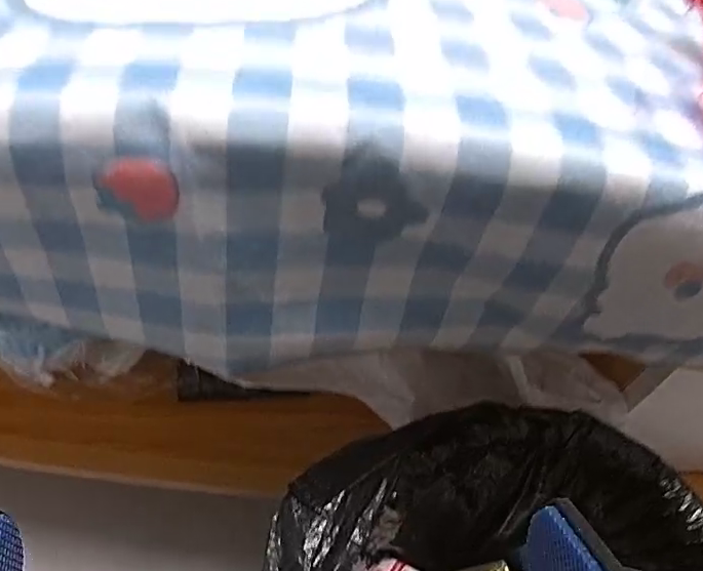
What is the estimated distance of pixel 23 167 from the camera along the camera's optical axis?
15.2 cm

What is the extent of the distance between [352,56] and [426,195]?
1.79 inches

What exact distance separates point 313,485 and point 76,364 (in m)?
0.20

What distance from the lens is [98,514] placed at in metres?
0.51

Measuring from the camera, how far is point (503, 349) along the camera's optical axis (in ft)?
0.79

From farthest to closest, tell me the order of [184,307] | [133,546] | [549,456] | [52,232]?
[133,546]
[549,456]
[184,307]
[52,232]

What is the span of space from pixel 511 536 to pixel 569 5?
34.5cm

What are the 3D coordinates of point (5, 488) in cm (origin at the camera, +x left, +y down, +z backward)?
(31.9, 18.6, -50.1)

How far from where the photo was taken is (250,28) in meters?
0.18

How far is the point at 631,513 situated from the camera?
35.3cm

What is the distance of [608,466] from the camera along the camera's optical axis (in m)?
0.34

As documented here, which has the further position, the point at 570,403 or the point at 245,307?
the point at 570,403

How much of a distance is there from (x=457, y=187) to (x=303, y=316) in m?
0.07

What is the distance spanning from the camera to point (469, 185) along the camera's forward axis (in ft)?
0.55

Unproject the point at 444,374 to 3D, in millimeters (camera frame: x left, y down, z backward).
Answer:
(-55, 51, -364)

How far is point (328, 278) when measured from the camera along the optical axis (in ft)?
0.64

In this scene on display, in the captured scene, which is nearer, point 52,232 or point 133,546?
point 52,232

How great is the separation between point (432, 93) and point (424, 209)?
3.2 cm

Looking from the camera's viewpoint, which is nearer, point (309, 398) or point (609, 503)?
point (609, 503)

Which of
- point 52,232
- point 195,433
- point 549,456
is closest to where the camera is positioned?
point 52,232

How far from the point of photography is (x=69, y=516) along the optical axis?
0.50 meters

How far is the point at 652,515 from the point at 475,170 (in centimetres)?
29.2

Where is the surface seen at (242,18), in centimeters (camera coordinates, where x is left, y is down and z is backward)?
(3.1, -8.2, -17.9)
